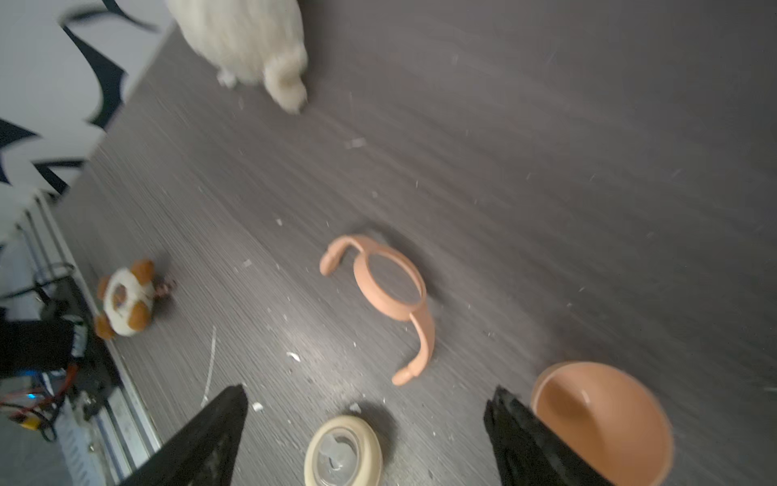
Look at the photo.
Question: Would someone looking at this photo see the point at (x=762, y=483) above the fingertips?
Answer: No.

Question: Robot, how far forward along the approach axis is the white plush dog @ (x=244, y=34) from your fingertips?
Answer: Depth-wise, along the approach, the white plush dog @ (x=244, y=34) lies in front of the fingers by 10.6 in.

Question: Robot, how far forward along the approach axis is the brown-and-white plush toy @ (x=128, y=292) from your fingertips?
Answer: Depth-wise, along the approach, the brown-and-white plush toy @ (x=128, y=292) lies in front of the fingers by 8.0 in.

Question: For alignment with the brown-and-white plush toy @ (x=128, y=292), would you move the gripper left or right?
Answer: Relative to the end effector, the brown-and-white plush toy @ (x=128, y=292) falls on the left.

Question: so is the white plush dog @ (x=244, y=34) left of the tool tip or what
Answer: Yes

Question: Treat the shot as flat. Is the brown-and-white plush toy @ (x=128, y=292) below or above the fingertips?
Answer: The brown-and-white plush toy @ (x=128, y=292) appears above the fingertips in the shot.

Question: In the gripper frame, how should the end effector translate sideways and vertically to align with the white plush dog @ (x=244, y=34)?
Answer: Aligning the claw with the white plush dog @ (x=244, y=34) in the tool frame takes 5.2 in left and 5.6 in up.

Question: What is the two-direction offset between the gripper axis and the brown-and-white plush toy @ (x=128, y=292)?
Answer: The sideways and vertical offset from the gripper's axis to the brown-and-white plush toy @ (x=128, y=292) is 11.7 in left and 4.1 in down.

